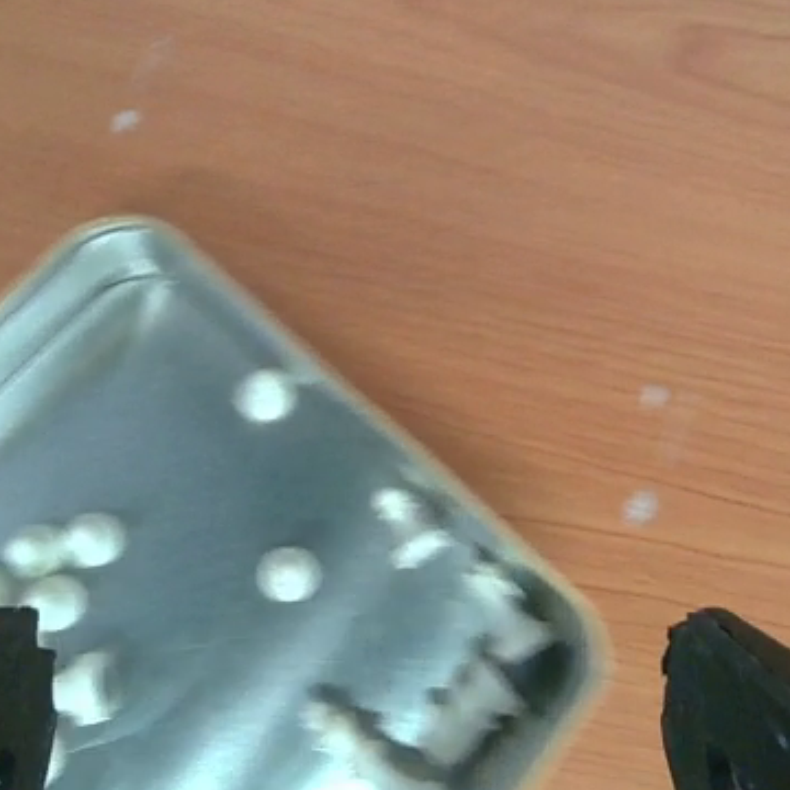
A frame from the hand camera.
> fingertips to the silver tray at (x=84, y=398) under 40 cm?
yes
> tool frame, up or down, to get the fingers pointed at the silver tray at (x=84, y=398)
down
